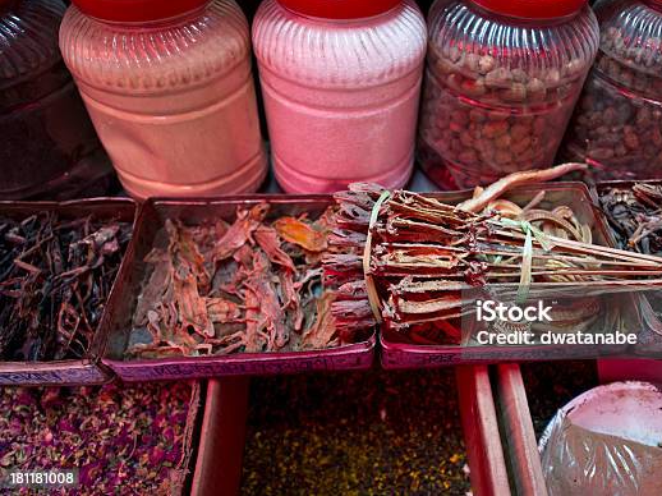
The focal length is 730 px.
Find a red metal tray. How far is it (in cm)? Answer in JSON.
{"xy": [212, 363], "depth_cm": 60.9}
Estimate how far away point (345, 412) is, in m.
0.728
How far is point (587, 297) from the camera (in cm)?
61.9
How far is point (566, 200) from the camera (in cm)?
71.3
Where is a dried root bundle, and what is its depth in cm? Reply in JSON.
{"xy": [461, 257], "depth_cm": 59.3}
